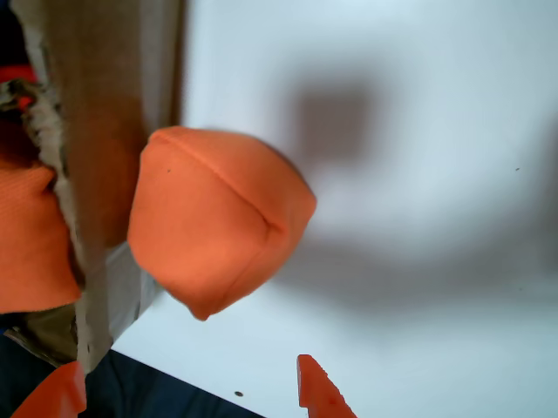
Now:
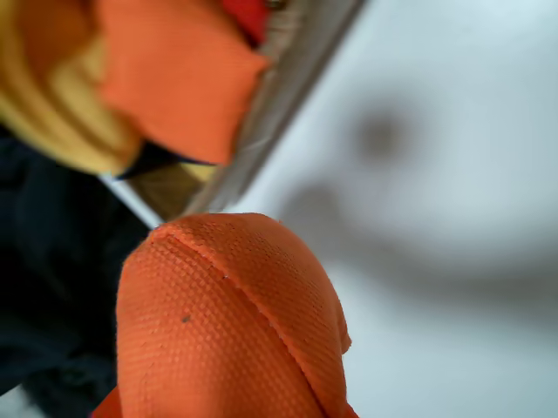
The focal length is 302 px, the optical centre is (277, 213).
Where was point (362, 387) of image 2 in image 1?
out of view
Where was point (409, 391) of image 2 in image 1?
out of view
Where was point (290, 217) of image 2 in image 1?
hidden
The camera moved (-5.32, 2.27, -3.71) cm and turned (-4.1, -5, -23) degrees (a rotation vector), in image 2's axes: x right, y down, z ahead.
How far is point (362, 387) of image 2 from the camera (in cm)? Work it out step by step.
In image 1: out of view, so can't triangulate
Depth by eye ~ 31.9 cm
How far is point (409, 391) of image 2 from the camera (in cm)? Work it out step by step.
In image 1: out of view, so can't triangulate
Depth by eye ~ 29.1 cm
